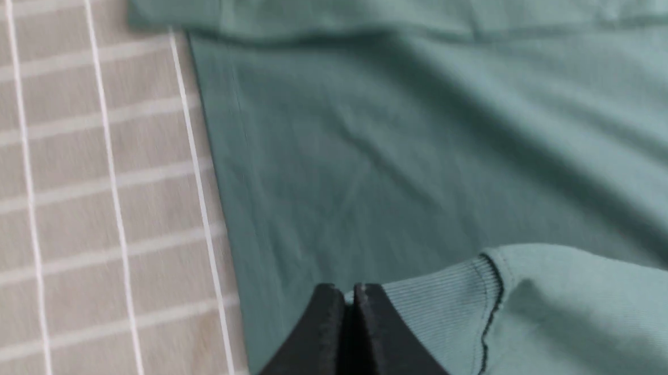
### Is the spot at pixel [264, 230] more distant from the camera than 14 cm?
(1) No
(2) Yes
2

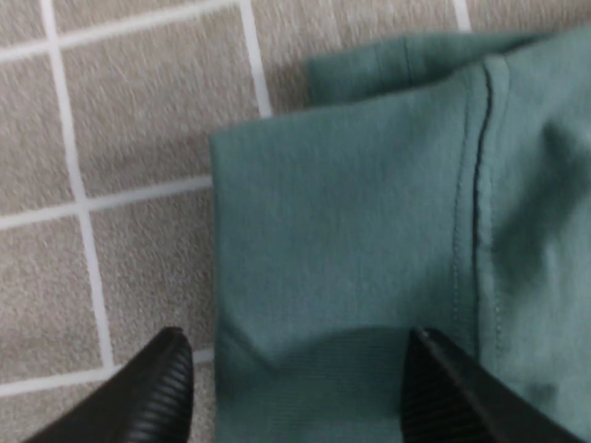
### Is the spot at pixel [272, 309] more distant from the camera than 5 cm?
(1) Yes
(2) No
1

